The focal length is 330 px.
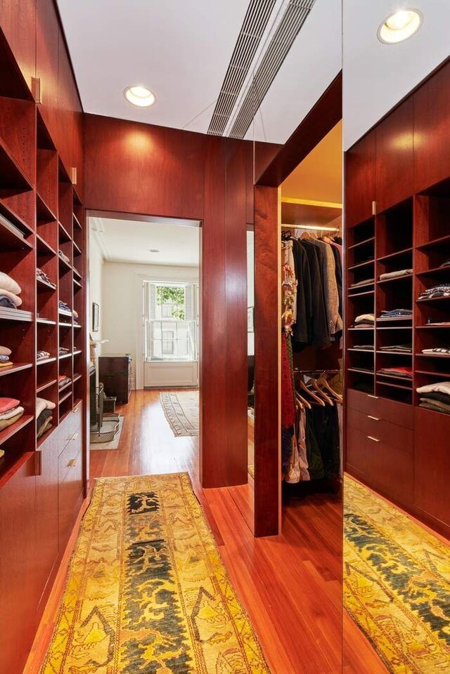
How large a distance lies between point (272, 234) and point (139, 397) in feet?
17.3

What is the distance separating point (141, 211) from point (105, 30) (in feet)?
3.30

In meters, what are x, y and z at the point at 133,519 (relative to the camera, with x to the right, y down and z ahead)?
(-0.57, 1.15, 2.10)

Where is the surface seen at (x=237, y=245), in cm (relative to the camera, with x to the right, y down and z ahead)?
(10, -73, 266)

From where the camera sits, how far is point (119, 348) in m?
7.25

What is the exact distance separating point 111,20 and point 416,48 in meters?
1.75

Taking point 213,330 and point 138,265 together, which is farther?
point 138,265

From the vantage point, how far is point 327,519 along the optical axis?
6.35 feet

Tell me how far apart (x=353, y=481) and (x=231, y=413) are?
195cm

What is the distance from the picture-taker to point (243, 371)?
2674 millimetres

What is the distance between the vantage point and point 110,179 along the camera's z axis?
243cm

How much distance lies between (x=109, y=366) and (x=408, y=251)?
5566 mm

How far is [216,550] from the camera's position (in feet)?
5.90

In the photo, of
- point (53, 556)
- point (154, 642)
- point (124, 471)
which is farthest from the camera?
point (124, 471)

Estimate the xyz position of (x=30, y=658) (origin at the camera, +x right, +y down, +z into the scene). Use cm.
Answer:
(-69, 114, 118)

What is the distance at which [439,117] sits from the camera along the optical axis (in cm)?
52

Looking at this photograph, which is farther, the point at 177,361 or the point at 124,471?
the point at 177,361

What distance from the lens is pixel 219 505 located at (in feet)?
7.58

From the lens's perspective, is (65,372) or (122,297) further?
(122,297)

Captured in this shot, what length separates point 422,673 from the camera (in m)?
0.67

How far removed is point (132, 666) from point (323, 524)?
3.83ft

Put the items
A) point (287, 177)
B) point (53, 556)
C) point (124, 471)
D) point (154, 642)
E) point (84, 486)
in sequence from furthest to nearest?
point (124, 471)
point (84, 486)
point (287, 177)
point (53, 556)
point (154, 642)

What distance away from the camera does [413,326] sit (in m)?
0.57
